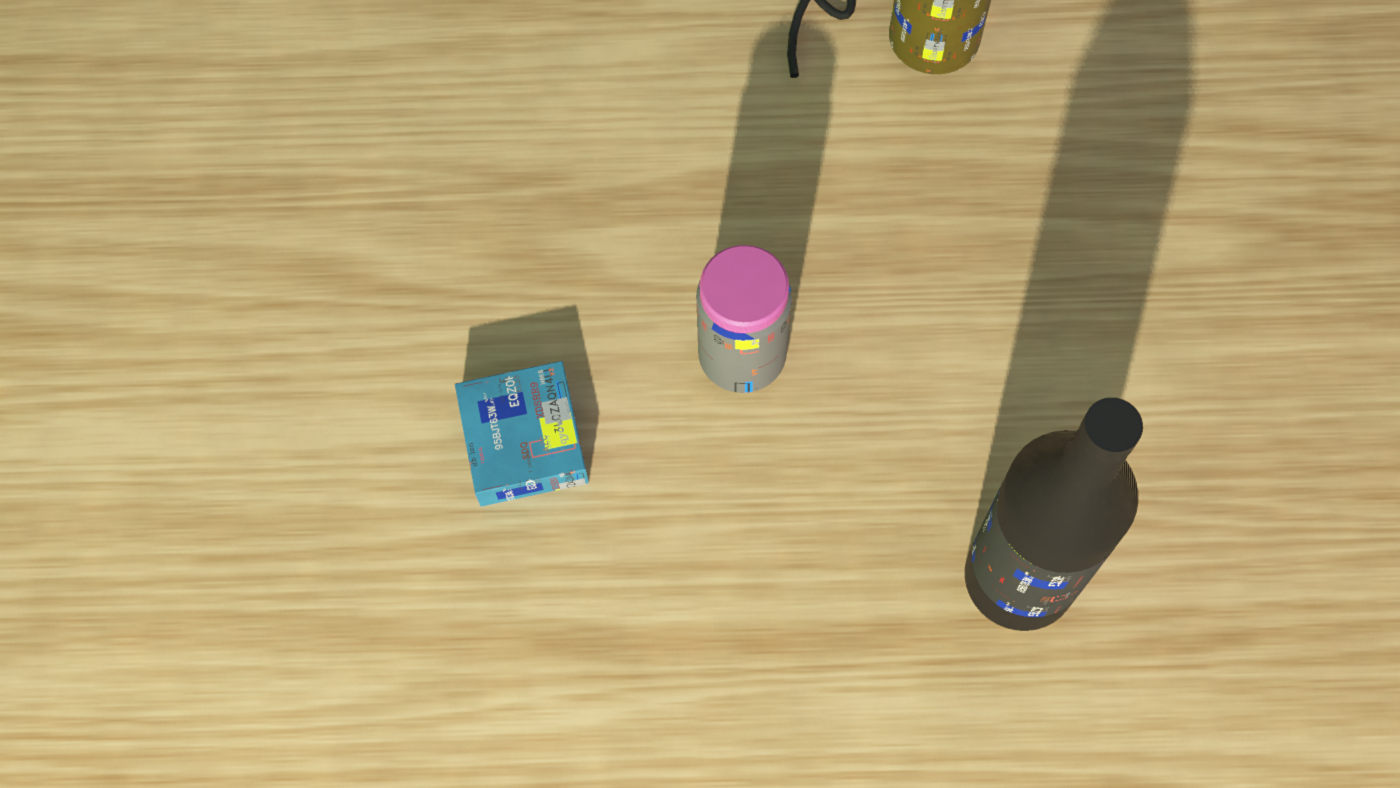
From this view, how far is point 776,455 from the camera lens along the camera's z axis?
121.4 cm

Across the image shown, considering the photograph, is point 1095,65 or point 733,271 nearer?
point 733,271

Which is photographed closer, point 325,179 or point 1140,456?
point 1140,456

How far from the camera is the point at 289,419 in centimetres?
122.8

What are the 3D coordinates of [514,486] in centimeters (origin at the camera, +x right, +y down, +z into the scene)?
(-12.5, 6.2, 117.9)

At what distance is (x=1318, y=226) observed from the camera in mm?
1271

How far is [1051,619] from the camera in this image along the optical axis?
3.771 ft

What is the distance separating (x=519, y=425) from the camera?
1.191 metres

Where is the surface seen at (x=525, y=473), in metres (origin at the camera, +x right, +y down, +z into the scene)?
(-0.117, 0.054, 1.179)

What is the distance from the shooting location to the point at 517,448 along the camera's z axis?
3.890 ft

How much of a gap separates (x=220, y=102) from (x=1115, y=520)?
2.435 feet

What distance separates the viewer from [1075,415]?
1221 millimetres

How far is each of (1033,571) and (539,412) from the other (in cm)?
35.7

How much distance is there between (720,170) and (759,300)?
7.90 inches

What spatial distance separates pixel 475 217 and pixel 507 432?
7.23 inches

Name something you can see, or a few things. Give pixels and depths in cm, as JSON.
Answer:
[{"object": "bottle", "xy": [1056, 519], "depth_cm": 97.7}, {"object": "jar", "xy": [743, 318], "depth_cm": 111.9}]

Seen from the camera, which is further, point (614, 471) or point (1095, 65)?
point (1095, 65)

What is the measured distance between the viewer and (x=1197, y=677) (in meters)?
1.155
